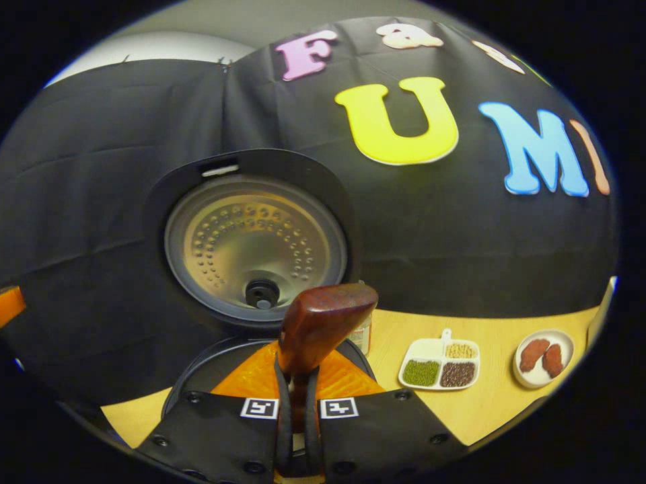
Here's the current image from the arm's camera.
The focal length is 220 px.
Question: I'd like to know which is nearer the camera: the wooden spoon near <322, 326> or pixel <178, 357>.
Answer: The wooden spoon near <322, 326>

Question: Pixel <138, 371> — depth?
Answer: 17.0 in

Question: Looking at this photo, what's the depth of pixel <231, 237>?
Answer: 7.6 in

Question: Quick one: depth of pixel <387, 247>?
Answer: 24.4 in

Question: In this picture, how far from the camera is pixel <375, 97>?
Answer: 19.9 in

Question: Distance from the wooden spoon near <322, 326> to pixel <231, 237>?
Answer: 6.0 in

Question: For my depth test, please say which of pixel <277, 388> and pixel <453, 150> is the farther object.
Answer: Pixel <453, 150>

